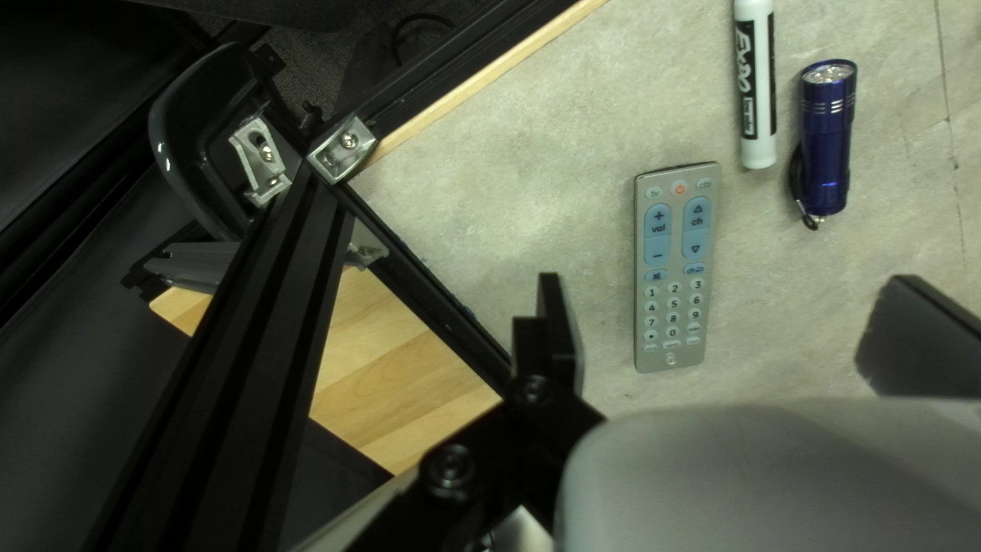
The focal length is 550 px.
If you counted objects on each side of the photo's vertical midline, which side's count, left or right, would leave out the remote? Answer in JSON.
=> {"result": "left"}
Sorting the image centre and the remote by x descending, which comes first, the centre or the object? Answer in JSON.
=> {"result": "the object"}
